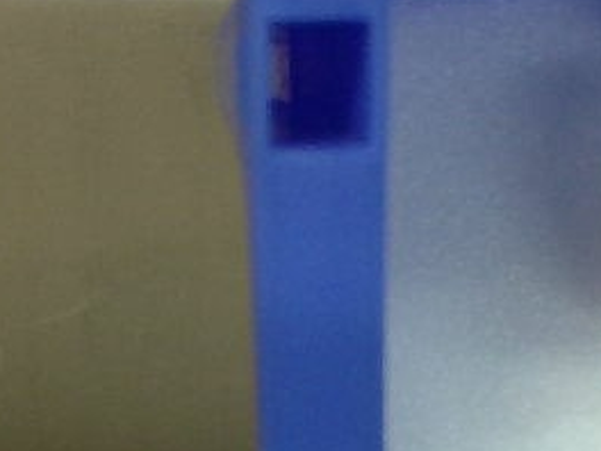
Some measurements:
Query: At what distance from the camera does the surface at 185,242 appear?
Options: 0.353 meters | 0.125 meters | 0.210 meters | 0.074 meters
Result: 0.353 meters
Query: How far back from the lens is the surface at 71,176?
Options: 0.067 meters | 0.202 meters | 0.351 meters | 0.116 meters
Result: 0.351 meters
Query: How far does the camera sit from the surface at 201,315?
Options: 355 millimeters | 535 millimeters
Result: 355 millimeters
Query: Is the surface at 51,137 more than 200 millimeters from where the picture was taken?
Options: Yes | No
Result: Yes
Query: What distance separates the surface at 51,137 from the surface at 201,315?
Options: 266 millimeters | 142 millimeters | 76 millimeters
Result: 76 millimeters
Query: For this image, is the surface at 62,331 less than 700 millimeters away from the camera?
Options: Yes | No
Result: Yes
